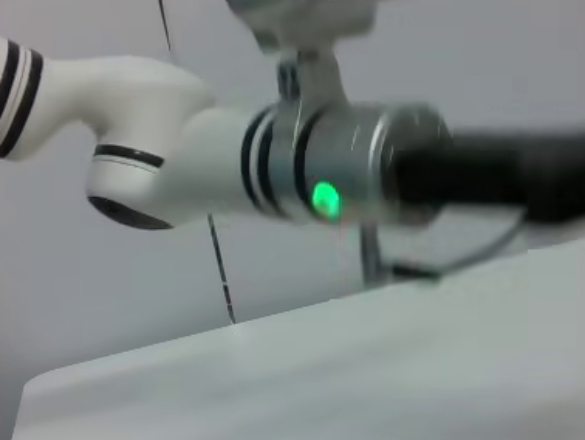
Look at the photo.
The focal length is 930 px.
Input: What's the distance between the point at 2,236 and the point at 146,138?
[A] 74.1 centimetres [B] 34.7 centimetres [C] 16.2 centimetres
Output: B
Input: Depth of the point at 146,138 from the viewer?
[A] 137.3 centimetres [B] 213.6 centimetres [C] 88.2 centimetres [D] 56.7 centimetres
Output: D
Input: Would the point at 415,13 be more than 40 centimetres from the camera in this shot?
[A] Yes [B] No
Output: A
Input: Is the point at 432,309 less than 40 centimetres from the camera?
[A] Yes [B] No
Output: B
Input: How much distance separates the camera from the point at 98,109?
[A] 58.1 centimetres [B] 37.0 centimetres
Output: A
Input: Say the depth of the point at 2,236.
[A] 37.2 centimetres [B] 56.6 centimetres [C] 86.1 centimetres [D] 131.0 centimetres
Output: C
